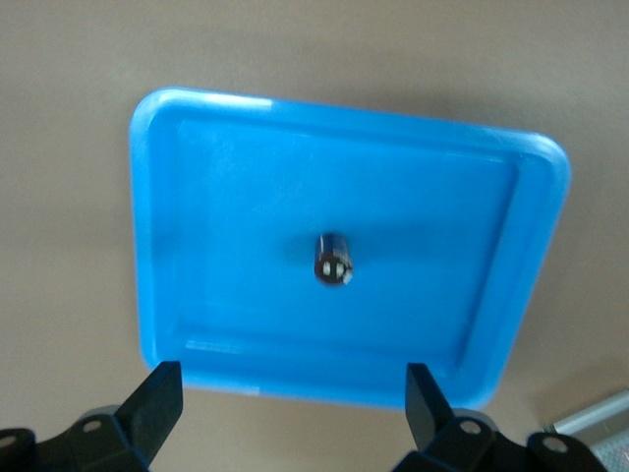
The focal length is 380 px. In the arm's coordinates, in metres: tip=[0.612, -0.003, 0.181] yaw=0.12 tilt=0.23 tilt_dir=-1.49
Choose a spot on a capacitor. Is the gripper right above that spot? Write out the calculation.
Capacitor: at (332, 261)
Going straight down, the gripper lands at: (307, 244)
Gap right in the picture: about 0.022 m
Gap up in the picture: about 0.003 m
Picture right, in the arm's axes = (cos(yaw), sin(yaw)) = (cos(0.12), sin(0.12)) = (0.993, 0.120)
Picture up, in the arm's axes = (-sin(yaw), cos(yaw)) = (-0.120, 0.993)
Move = gap right * picture right + gap up * picture up = 0.022 * (0.993, 0.120) + 0.003 * (-0.120, 0.993) = (0.021, 0.006) m
New position = tip + move = (0.612, -0.003) + (0.021, 0.006) = (0.633, 0.003) m
Distance to move = sqrt(0.021^2 + 0.006^2) = 0.022 m
Lined up (within 0.02 m)? 0.022 >= 0.02, so no
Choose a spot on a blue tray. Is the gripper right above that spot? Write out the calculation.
Blue tray: at (444, 208)
Going straight down, the gripper lands at: (307, 244)
Gap right in the picture: about 0.120 m
Gap up in the picture: about 0.031 m
Picture right, in the arm's axes = (cos(yaw), sin(yaw)) = (cos(0.12), sin(0.12)) = (0.993, 0.120)
Picture up, in the arm's axes = (-sin(yaw), cos(yaw)) = (-0.120, 0.993)
Move = gap right * picture right + gap up * picture up = 0.120 * (0.993, 0.120) + 0.031 * (-0.120, 0.993) = (0.115, 0.045) m
New position = tip + move = (0.612, -0.003) + (0.115, 0.045) = (0.727, 0.042) m
Distance to move = sqrt(0.115^2 + 0.045^2) = 0.123 m
Lined up (within 0.02 m)? 0.123 >= 0.02, so no
